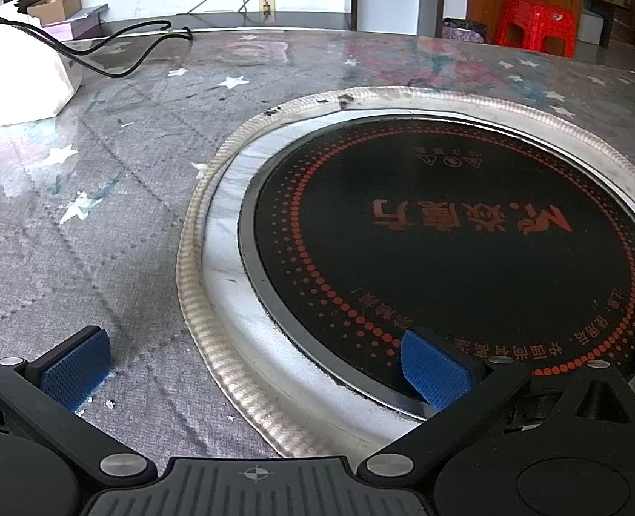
How far away from the viewer does the spot at <184, 236> sit, in cm? Leave out the unit.
Answer: 20.0
I'm checking: the round black cooktop seen at <452, 252> further than 10 cm from the camera? Yes or no?
Answer: Yes
table visible? Yes or no?
Answer: Yes
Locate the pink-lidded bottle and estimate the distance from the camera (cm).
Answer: Pink-lidded bottle not visible
